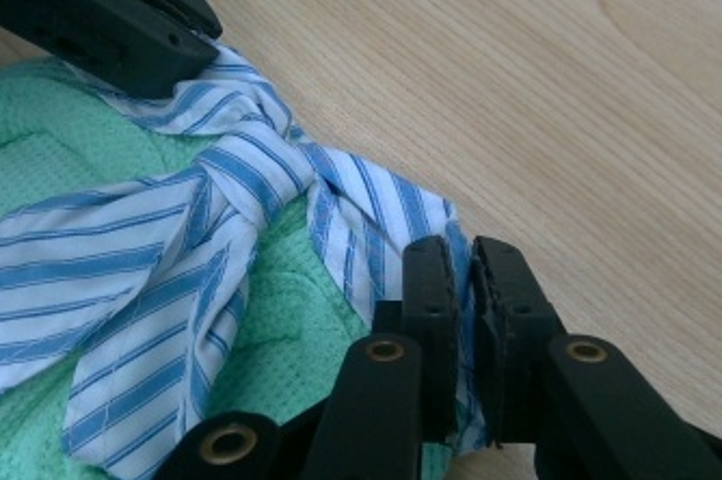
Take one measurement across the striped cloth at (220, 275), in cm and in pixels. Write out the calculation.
Real span ≈ 8.1 cm
Endpoints: (90, 463), (314, 142)
Span in pixels = √((314 - 90)² + (463 - 142)²) = 391 px
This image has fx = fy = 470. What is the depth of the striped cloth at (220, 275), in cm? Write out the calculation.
Distance from the camera = focal length · real span / span in pixels = 470 · 8.1 / 391 = 9.7 cm
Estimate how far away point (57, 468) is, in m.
0.10
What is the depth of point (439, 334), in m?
0.07
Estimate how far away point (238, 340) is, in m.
0.11
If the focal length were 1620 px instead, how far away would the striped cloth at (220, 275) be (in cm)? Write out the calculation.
Distance from the camera = focal length · real span / span in pixels = 1620 · 8.1 / 391 = 33.6 cm
